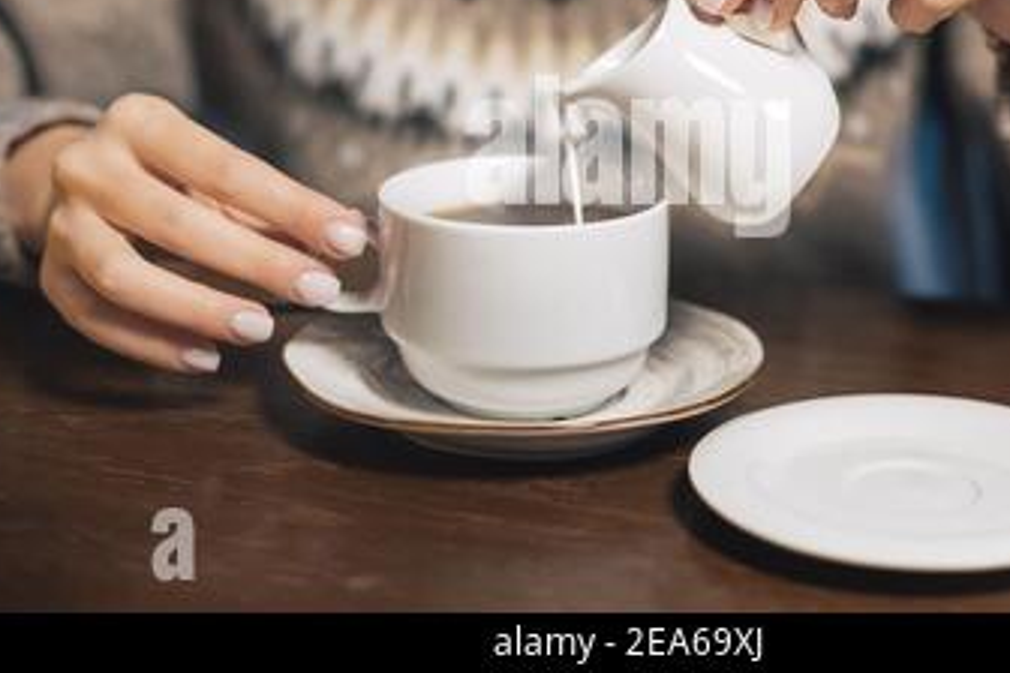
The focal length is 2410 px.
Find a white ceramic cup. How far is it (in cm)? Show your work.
Location: (515, 292)
Opposite edges: (380, 250), (656, 338)
Apparent size = sqrt((656 - 380)^2 + (338 - 250)^2) = 290 px
Actual size ≈ 8.4 cm
Depth = focal length * actual size / apparent size = 2410 * 8.4 / 290 = 69.8 cm
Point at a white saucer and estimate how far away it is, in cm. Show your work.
Location: (410, 410)
Opposite edges: (302, 386), (759, 368)
Apparent size = sqrt((759 - 302)^2 + (386 - 368)^2) = 457 px
Actual size ≈ 14.0 cm
Depth = focal length * actual size / apparent size = 2410 * 14.0 / 457 = 73.8 cm
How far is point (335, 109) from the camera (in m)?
1.05
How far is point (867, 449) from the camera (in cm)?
70.4
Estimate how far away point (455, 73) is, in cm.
104.1
